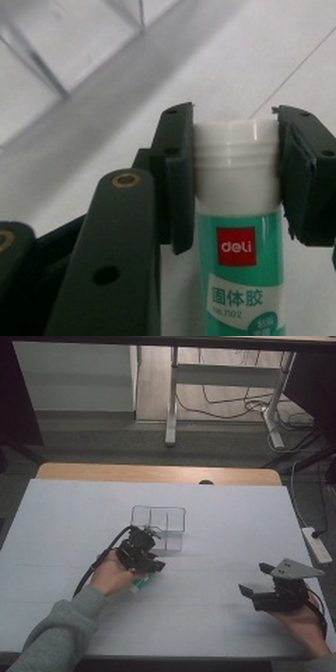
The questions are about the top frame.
[INFO] true distance the surface at <147, 203> to the surface at <288, 24>: 11.8 cm.
[INFO] 3D dist the surface at <118, 65> to the green-and-white plastic glue stick at <240, 231>: 8.5 cm.
[INFO] the green-and-white plastic glue stick at <240, 231> depth estimate: 9.0 cm.
[INFO] depth at the surface at <288, 24>: 14.2 cm.
[INFO] depth of the surface at <285, 182>: 9.1 cm.
